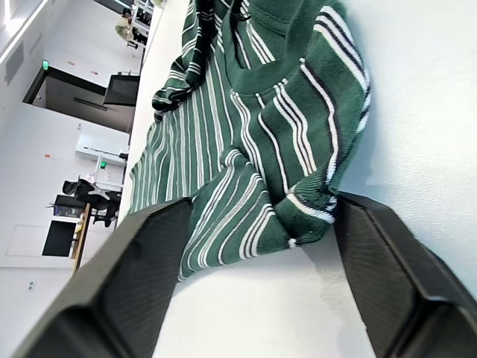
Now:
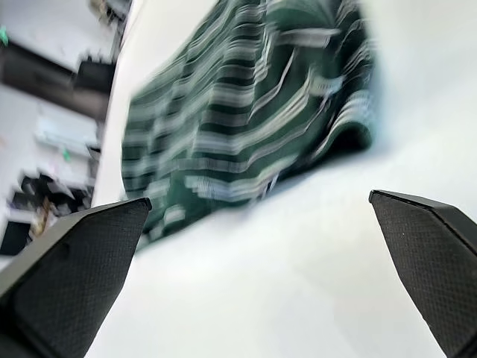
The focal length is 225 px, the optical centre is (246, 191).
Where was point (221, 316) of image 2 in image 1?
hidden
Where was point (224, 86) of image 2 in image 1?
moved
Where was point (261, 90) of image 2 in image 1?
moved
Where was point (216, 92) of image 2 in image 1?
moved
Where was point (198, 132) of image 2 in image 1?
moved
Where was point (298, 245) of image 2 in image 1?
hidden
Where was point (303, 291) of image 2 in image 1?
hidden
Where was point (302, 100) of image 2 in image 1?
moved
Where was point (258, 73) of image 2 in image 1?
moved
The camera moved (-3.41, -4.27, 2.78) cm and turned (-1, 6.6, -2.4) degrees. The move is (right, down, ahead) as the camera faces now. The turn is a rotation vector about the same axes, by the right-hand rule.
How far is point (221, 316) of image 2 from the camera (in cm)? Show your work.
Match in image 1: hidden, so can't triangulate
Estimated depth ≈ 19.9 cm
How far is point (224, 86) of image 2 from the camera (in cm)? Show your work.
Match in image 1: it moved, so can't triangulate
Estimated depth ≈ 22.4 cm
